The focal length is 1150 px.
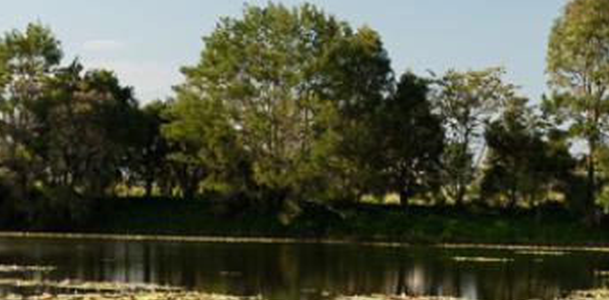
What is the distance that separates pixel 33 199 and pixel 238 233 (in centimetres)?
1346

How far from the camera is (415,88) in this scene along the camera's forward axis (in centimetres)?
7806

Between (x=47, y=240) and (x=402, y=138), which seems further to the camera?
(x=402, y=138)

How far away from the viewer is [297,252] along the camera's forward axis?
54.1 m

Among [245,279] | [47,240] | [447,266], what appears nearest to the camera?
[245,279]

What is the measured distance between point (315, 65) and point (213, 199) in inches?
441

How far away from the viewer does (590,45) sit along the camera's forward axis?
240 feet

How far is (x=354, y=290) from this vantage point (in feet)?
106

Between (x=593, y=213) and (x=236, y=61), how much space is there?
80.8ft

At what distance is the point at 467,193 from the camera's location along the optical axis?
77.5 m

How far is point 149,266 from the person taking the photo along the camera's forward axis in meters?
41.2

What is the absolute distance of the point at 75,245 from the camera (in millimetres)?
56172

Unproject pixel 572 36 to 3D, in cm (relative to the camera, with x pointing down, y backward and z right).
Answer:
(-704, -7317, 1659)

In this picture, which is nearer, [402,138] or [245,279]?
[245,279]

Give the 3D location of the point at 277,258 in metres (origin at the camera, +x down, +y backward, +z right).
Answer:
(4.59, -48.90, -1.14)

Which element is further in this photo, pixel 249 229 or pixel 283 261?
pixel 249 229

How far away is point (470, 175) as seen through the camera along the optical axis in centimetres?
7648

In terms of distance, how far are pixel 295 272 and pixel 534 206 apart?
40138mm

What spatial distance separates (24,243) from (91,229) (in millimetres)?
16579

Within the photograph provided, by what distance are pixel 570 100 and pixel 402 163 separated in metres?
11.8

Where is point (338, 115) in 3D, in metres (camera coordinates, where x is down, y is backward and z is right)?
(-2.23, -74.11, 2.16)

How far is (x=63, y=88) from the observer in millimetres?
75013

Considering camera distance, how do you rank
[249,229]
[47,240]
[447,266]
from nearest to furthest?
1. [447,266]
2. [47,240]
3. [249,229]
